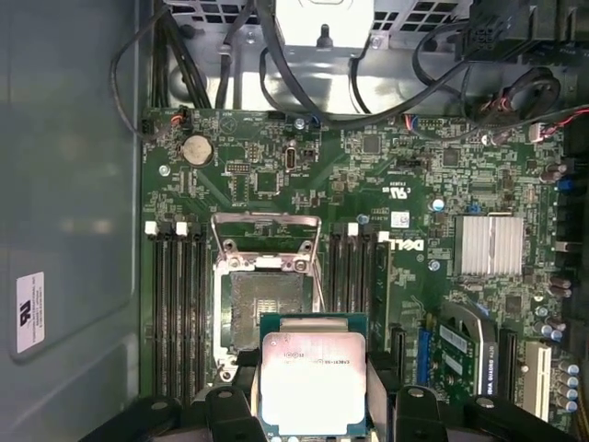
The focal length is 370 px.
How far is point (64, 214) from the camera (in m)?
0.173
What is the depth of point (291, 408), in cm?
14.5
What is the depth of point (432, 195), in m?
0.266
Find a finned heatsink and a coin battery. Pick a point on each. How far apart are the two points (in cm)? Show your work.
Finned heatsink: at (490, 245), depth ≈ 25.8 cm
Coin battery: at (195, 148), depth ≈ 25.3 cm
Gap in the image plane ≈ 21.9 cm
Depth gap = 25.8 − 25.3 = 0.5 cm
Straight-line distance = √(gap in the image plane² + depth gap²) = √(21.9² + 0.5²) = 21.9 cm
